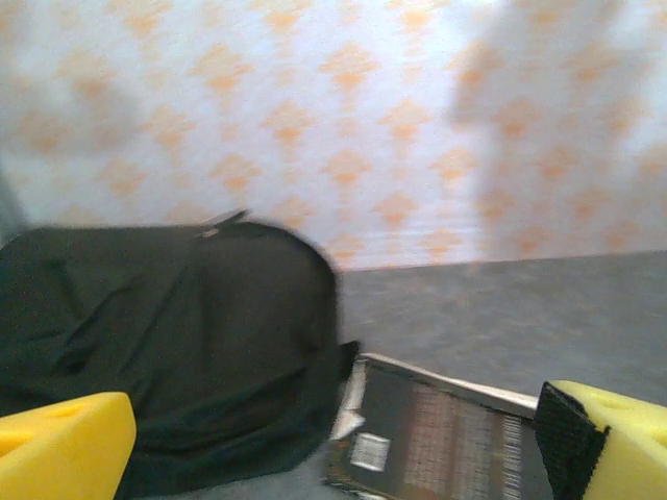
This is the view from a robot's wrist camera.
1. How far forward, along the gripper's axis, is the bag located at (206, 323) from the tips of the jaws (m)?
0.276 m
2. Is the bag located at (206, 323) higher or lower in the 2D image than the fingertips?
higher
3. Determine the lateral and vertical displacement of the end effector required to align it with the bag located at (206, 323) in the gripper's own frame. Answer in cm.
left 13.1 cm; down 17.9 cm
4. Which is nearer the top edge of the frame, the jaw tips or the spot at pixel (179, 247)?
the spot at pixel (179, 247)
